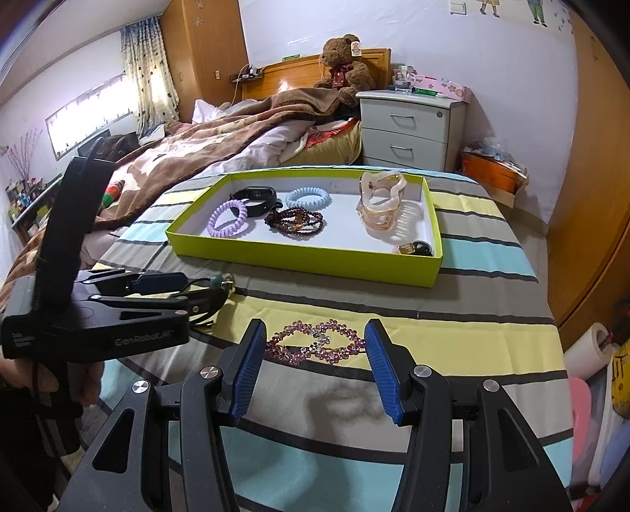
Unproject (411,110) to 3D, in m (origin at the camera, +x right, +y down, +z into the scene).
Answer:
(0.372, -0.582, 0.729)

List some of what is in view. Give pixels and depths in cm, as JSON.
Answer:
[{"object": "orange bin", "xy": [492, 173], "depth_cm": 81.6}, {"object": "pink rhinestone hair clip", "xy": [315, 343], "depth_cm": 16.1}, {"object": "brown blanket", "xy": [221, 138], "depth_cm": 97.3}]

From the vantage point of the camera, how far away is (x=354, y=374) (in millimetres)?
142

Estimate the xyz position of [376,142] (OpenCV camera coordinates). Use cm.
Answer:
(27.0, -52.4, 92.6)

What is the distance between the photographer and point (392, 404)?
70mm

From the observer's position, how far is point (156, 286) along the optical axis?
0.186m

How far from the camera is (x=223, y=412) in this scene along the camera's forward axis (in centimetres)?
6.1

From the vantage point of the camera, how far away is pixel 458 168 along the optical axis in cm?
93.1

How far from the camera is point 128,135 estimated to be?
1.640 meters

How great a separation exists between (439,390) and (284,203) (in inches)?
10.83

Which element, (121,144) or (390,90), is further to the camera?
(121,144)

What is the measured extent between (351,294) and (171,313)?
130mm

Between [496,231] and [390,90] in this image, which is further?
[390,90]

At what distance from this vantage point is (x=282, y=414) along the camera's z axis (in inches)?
4.99

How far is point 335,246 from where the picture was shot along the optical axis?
8.98 inches

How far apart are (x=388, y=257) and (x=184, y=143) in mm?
1443

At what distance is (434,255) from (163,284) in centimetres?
23.8
